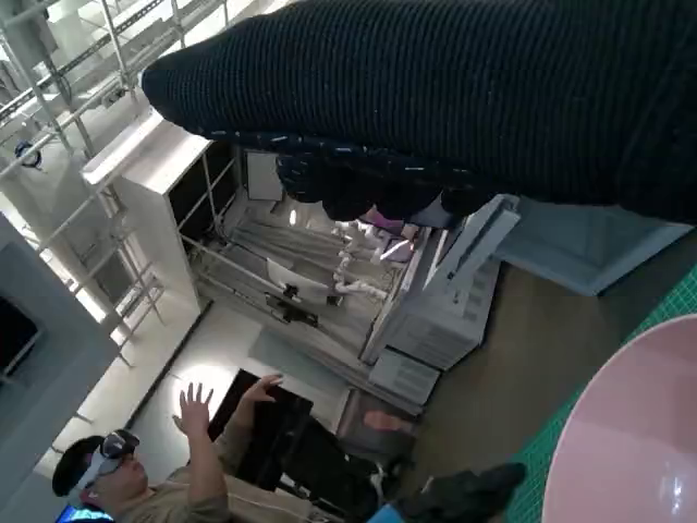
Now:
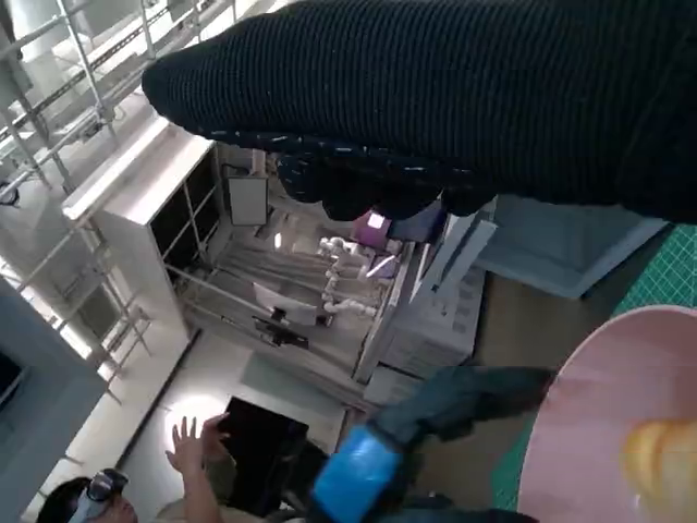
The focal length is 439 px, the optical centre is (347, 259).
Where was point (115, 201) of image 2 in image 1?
[135, 168]
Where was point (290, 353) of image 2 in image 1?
[299, 330]
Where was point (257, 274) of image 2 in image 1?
[271, 250]
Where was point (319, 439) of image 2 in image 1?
[323, 416]
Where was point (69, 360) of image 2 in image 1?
[83, 323]
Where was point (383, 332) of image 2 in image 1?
[393, 316]
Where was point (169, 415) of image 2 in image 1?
[178, 383]
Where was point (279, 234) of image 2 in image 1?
[294, 211]
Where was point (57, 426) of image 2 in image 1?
[70, 386]
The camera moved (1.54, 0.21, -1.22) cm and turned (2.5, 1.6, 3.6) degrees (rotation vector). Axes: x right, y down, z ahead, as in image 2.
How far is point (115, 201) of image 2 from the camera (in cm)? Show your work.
Same point in image 1: (135, 168)
Lens distortion: small
Corrected for the turn = (135, 168) rotated by (-2.5, -1.6, -3.6) degrees = (117, 201)
Shift in x = 117 − 115 = 2 px, too small to triangulate
Estimated depth ≈ 294.2 cm
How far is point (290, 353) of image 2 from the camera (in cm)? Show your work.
Same point in image 1: (299, 330)
Lens distortion: small
Corrected for the turn = (299, 330) rotated by (-2.5, -1.6, -3.6) degrees = (291, 353)
Shift in x = 291 − 290 = 1 px, too small to triangulate
Estimated depth ≈ 412.4 cm
